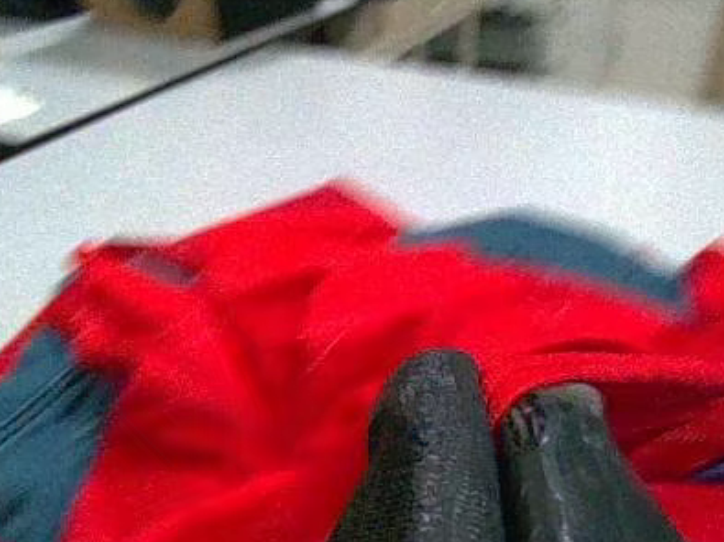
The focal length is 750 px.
<question>Compare the spot at pixel 446,299 with the spot at pixel 471,453: which one is closer to the camera?</question>
<answer>The spot at pixel 471,453.</answer>
<question>Say whether the spot at pixel 600,522 is located less than 3 cm from the camera that shot this. Yes or no?</question>
<answer>no</answer>
<question>The spot at pixel 488,438 and the spot at pixel 235,392: which is further from the camera?</question>
<answer>The spot at pixel 235,392, it's more distant.</answer>
<question>What's the depth of the spot at pixel 285,370 in this frame?</question>
<answer>27.3 cm from the camera.</answer>
<question>At what distance from the camera does the spot at pixel 504,487 appear?</question>
<answer>Roughly 6.9 cm.</answer>
